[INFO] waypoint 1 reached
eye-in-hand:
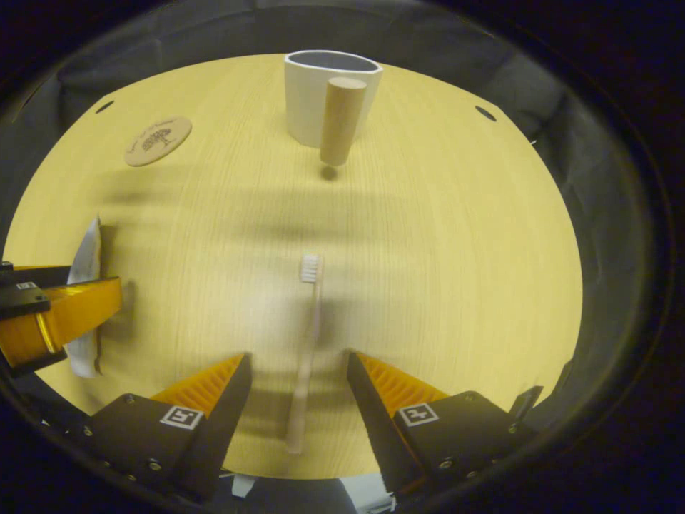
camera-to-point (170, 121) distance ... 0.172 m
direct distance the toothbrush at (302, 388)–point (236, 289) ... 0.090 m
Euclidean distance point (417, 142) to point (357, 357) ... 0.245 m
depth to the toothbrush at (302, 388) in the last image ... 0.128 m
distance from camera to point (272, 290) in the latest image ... 0.146 m
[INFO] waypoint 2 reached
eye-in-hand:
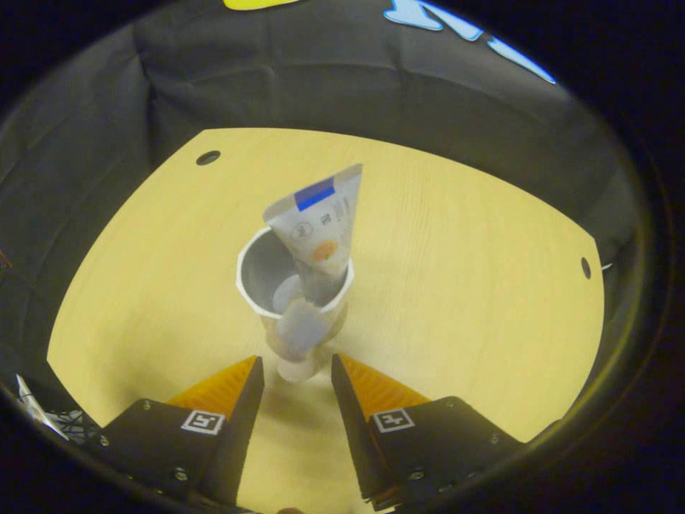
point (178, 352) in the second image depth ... 0.184 m
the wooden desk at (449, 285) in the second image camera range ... 0.252 m
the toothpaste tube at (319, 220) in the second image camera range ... 0.090 m
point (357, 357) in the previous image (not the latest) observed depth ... 0.131 m
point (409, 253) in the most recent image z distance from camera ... 0.271 m
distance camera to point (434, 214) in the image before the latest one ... 0.191 m
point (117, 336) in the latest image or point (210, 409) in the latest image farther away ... Point (117, 336) in the latest image
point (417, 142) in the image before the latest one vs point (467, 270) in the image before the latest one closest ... Point (467, 270) in the image before the latest one
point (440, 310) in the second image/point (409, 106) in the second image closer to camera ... Point (440, 310) in the second image
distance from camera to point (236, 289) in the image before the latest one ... 0.141 m
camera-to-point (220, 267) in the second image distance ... 0.244 m
